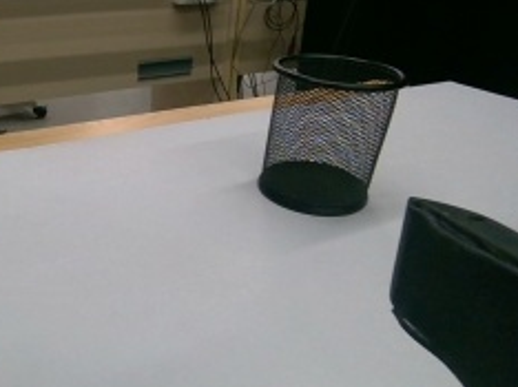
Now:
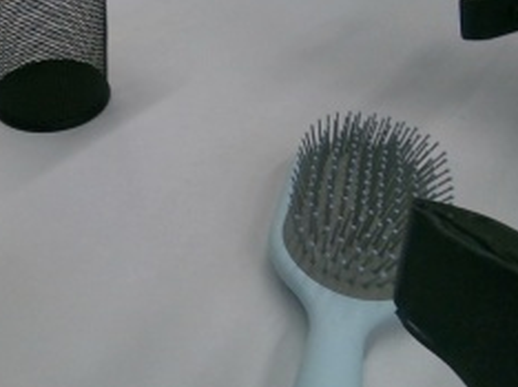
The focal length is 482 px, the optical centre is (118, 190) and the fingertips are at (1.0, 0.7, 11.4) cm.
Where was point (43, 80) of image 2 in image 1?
[309, 175]
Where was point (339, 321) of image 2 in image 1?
out of view
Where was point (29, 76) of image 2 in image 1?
[298, 169]
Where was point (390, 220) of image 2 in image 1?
out of view
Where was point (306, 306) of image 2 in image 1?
out of view
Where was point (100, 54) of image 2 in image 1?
[367, 168]
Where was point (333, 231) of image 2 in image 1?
out of view
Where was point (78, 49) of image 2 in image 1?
[347, 159]
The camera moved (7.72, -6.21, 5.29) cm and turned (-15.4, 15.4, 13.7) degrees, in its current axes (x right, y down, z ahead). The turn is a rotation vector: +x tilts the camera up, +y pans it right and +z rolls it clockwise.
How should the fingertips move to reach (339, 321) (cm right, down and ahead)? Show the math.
Same point in image 1: out of view, so can't triangulate
Depth by eye ≈ 18.8 cm
Right of the camera = (x - centre x) * depth / focal length = (339 - 118) * 18.8 / 482 = 8.6 cm
Down from the camera = (y - centre y) * depth / focal length = (321 - 190) * 18.8 / 482 = 5.1 cm
From the fingertips = (right, down, depth) - fingertips = (8.6, 5.1, 18.8) - (1.0, 0.7, 11.4) = (7.6, 4.4, 7.4) cm
Between the fingers? no
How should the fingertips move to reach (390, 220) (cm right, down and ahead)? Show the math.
Same point in image 1: out of view, so can't triangulate
Depth by eye ≈ 19.6 cm
Right of the camera = (x - centre x) * depth / focal length = (390 - 118) * 19.6 / 482 = 11.1 cm
Down from the camera = (y - centre y) * depth / focal length = (220 - 190) * 19.6 / 482 = 1.2 cm
From the fingertips = (right, down, depth) - fingertips = (11.1, 1.2, 19.6) - (1.0, 0.7, 11.4) = (10.1, 0.5, 8.2) cm
Between the fingers? no
